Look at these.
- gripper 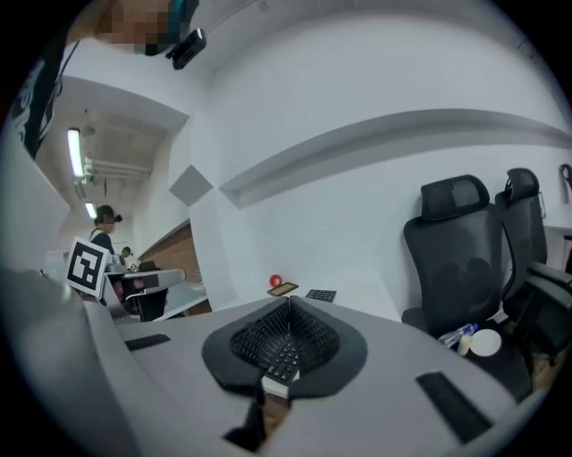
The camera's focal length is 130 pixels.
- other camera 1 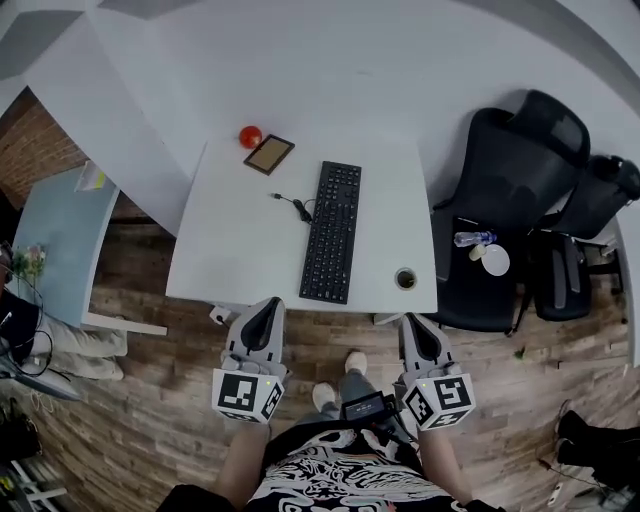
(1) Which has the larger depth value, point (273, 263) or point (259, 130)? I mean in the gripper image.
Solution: point (273, 263)
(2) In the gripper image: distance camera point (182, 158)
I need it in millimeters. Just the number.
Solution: 762
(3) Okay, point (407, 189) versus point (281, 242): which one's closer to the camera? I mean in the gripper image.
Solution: point (407, 189)
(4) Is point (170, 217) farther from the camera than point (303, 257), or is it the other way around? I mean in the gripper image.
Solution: point (170, 217)
